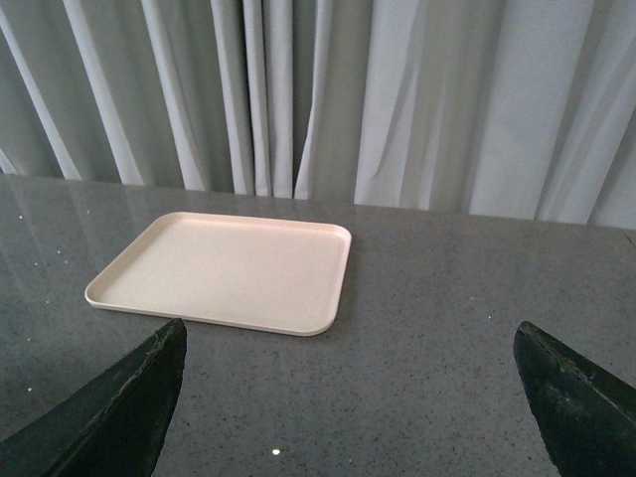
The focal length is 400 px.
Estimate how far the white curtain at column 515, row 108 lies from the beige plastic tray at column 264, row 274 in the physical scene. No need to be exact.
~16 inches

